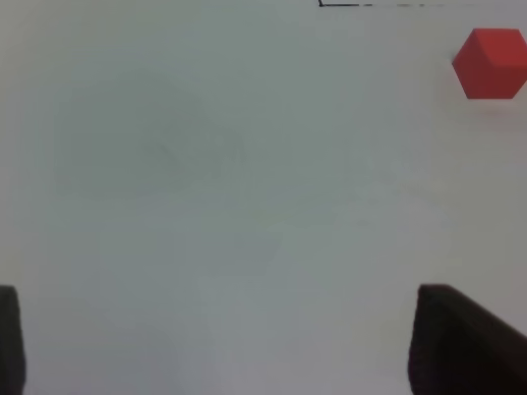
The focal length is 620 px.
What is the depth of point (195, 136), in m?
0.448
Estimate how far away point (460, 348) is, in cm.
10.3
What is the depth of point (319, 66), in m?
0.502
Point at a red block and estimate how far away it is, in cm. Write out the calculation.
Location: (491, 63)
Edges: (489, 29), (489, 99)
Size in pixels = 99 − 29 = 70 px
Physical size ≈ 5.5 cm
Distance from the camera = focal length × physical size ÷ size in pixels = 620 × 5.5 ÷ 70 = 48.7 cm
